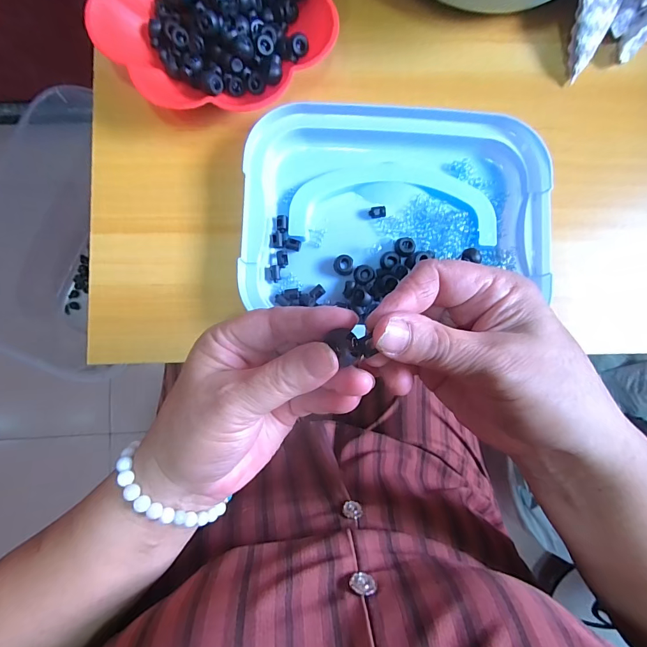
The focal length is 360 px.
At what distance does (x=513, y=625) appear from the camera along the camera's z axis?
17.4 centimetres

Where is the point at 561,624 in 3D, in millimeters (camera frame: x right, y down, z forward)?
(118, 149, 180)

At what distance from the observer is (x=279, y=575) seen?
198 mm

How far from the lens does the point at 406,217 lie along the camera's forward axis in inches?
13.18

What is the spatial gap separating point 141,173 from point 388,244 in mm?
239

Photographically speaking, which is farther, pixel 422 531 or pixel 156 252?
pixel 156 252

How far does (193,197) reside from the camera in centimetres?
33.8

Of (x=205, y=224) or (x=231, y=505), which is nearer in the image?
(x=231, y=505)

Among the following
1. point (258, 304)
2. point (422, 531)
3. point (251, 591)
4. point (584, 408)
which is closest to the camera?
point (584, 408)

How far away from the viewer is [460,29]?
1.233 feet

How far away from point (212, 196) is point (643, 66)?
0.45 metres

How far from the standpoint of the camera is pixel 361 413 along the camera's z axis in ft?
1.40

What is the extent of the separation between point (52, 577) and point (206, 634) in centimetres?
9.3

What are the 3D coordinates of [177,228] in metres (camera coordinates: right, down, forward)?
(-0.135, -0.088, 0.337)

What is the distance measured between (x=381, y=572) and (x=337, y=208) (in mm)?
281

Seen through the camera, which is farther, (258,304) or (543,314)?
(258,304)

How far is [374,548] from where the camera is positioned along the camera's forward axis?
229mm

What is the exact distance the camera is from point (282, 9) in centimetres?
33.8

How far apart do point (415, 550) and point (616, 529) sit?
0.364 ft

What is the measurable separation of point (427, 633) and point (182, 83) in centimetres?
44.6

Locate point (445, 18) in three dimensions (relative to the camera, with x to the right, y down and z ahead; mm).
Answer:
(127, -318, 378)

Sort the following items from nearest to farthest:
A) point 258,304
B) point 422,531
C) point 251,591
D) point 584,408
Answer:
point 584,408
point 251,591
point 422,531
point 258,304

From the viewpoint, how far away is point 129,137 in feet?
1.13
